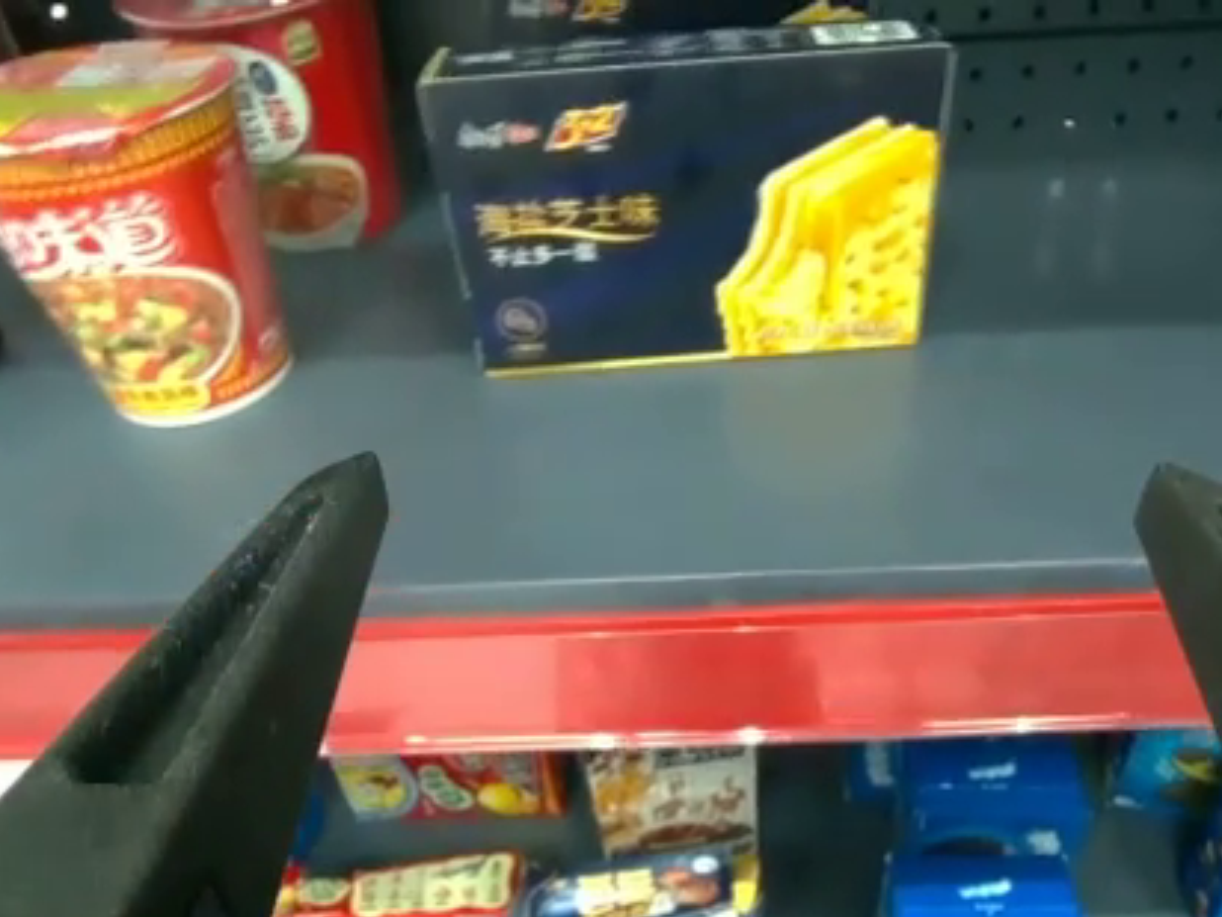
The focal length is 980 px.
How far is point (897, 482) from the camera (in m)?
0.29
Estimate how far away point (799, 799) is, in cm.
64.0
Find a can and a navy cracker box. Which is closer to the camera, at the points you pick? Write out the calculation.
Can: at (81, 137), depth ~ 24.8 cm
Navy cracker box: at (689, 176), depth ~ 29.1 cm
Depths: 24.8 < 29.1
Closer to the camera: can
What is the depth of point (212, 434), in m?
0.31
